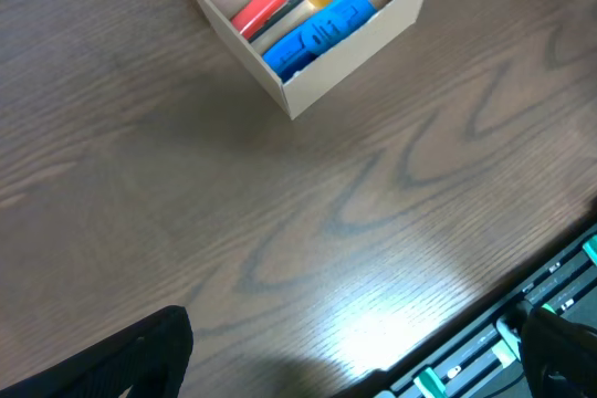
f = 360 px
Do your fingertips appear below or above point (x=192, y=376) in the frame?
above
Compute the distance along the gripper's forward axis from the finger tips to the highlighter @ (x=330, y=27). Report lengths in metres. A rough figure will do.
0.36 metres
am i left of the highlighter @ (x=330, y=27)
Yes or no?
no
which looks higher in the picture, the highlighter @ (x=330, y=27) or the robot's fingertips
the highlighter @ (x=330, y=27)
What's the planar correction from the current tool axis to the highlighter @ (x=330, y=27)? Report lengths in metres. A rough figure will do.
0.03 metres to the left / 0.07 metres up
